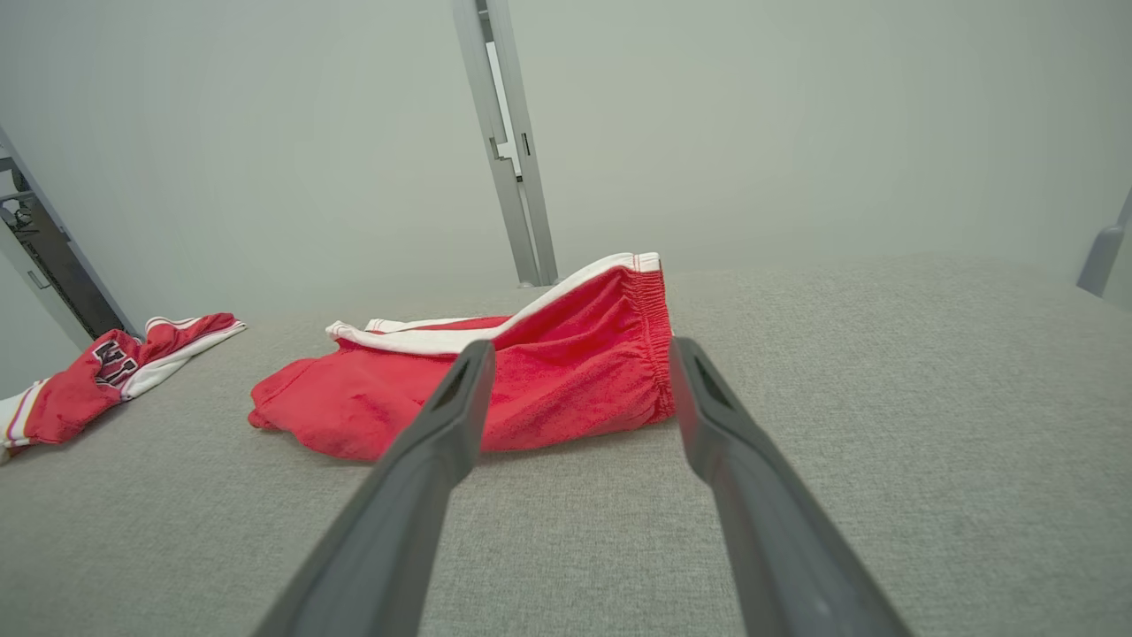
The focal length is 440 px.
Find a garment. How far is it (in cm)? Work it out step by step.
Position in the image: (124, 365)
Endpoints: (96, 340), (132, 398)
Apparent span = √((132 - 96)² + (398 - 340)²) = 68 px
Real span ≈ 6.7 cm
Distance = focal length · real span / apparent span = 440 · 6.7 / 68 = 43.4 cm
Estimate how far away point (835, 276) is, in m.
0.408
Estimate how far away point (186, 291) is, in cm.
93.8
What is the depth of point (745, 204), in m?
0.709
